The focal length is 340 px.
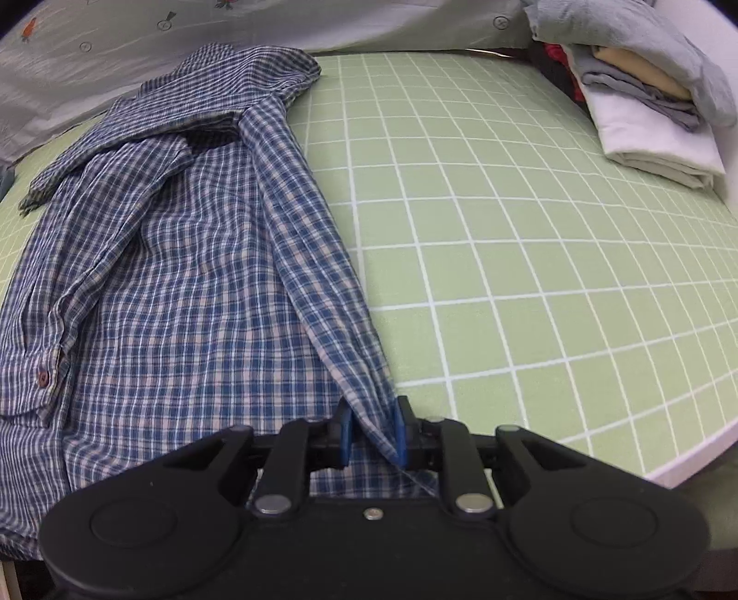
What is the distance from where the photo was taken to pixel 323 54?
44.7 cm

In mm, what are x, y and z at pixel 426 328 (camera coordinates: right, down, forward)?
(29, 6, 194)

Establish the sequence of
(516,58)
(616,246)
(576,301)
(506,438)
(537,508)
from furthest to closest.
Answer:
1. (516,58)
2. (616,246)
3. (576,301)
4. (506,438)
5. (537,508)

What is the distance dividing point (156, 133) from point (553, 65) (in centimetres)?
58.0

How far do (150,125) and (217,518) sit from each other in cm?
37.1

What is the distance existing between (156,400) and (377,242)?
0.172m

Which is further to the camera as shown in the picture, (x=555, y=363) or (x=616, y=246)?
(x=616, y=246)

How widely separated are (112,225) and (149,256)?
52 millimetres

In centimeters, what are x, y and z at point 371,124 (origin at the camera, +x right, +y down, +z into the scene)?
(-0.5, -19.6, 30.8)

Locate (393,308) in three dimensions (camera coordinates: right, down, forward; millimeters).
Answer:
(10, -6, 200)

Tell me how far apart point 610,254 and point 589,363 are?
109 millimetres

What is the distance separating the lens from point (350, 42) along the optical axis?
43.0cm

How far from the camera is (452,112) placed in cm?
33.0

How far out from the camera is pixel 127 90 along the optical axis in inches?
16.20

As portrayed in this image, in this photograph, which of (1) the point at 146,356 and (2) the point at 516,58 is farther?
(2) the point at 516,58

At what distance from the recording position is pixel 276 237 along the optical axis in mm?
198

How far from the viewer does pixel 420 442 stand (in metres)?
0.092

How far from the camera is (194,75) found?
30.7 cm

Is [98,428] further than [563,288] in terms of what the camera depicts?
No

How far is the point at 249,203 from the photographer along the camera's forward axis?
0.231 meters

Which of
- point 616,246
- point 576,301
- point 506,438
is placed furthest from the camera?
point 616,246

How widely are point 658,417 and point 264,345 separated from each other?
254mm

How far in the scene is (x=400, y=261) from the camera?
0.217 meters
